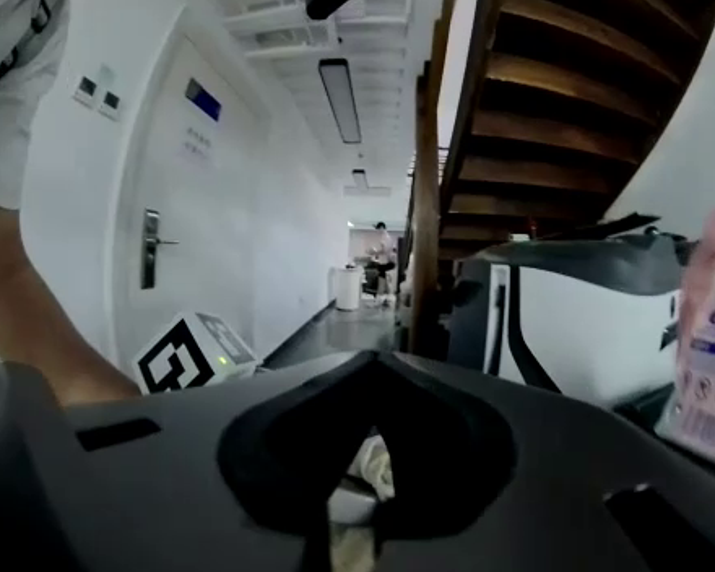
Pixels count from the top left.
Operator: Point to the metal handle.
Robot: (150,249)
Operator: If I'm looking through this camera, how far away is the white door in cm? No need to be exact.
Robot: The depth is 88 cm.
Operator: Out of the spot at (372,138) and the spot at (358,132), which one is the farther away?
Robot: The spot at (372,138) lies farther out.
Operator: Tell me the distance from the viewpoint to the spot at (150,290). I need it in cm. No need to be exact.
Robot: I'd estimate 94 cm.
